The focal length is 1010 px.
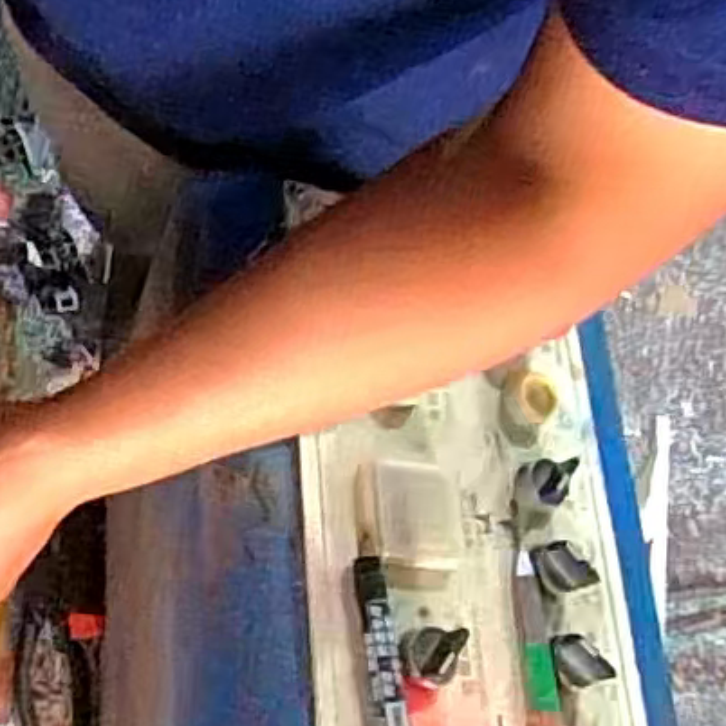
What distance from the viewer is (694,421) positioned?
5.109 ft

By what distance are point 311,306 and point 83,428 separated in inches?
4.13

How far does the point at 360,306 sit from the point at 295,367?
0.113 feet

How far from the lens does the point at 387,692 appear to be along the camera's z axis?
1.453 ft

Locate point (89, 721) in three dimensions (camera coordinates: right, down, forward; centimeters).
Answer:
(-21.7, 28.5, 77.9)

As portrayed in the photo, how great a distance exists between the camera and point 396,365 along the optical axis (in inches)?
14.67

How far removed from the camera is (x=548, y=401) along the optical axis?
0.575m

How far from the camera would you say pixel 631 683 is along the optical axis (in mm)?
547

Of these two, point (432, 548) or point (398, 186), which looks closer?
point (398, 186)

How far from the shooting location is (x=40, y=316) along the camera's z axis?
1451mm

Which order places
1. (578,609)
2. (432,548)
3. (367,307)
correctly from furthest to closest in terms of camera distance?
(578,609), (432,548), (367,307)

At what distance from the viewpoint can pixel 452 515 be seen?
0.514m

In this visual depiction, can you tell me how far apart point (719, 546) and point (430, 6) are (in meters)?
1.250

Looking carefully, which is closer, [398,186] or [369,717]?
[398,186]

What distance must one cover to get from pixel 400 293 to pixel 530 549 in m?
0.220

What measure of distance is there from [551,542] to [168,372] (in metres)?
0.242

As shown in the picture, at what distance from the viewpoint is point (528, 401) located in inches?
22.47

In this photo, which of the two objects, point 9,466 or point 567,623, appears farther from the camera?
point 567,623

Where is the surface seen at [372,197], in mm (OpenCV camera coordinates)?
(3, -63, 391)

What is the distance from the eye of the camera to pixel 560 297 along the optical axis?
34.9cm

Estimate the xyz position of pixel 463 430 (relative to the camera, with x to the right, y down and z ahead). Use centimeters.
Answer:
(5.3, 3.6, 54.6)

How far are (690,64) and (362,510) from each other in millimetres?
270

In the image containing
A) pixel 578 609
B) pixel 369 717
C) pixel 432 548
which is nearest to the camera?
pixel 369 717
